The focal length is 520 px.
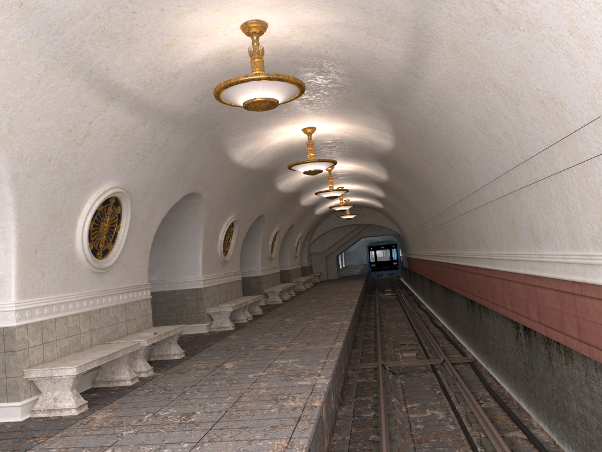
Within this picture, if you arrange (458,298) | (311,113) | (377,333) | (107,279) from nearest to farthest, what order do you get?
(107,279), (311,113), (458,298), (377,333)

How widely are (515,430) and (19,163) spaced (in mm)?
6594

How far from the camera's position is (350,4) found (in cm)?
509

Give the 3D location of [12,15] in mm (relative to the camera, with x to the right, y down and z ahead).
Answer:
(-2255, -1645, 4069)

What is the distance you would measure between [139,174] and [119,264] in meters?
1.37

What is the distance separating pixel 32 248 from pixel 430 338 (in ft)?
33.2

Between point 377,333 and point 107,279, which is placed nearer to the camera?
point 107,279

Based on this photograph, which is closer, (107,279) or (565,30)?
(565,30)

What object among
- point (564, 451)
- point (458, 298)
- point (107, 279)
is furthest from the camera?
point (458, 298)

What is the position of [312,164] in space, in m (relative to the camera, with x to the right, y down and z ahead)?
(0.22, -1.20, 10.17)

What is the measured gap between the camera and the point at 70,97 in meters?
5.33

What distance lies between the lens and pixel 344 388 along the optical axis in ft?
31.4

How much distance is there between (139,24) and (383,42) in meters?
2.56

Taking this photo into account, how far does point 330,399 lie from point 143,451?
229 cm

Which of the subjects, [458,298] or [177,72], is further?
[458,298]

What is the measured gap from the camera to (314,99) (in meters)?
8.60

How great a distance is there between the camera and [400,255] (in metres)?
36.8

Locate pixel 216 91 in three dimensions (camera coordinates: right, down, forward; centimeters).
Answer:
(-90, -142, 552)

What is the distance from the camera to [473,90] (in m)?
5.41

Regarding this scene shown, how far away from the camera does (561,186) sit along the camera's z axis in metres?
4.68

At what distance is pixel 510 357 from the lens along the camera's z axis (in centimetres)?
802

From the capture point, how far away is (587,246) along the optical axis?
442 centimetres

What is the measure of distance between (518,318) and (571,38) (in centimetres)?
446
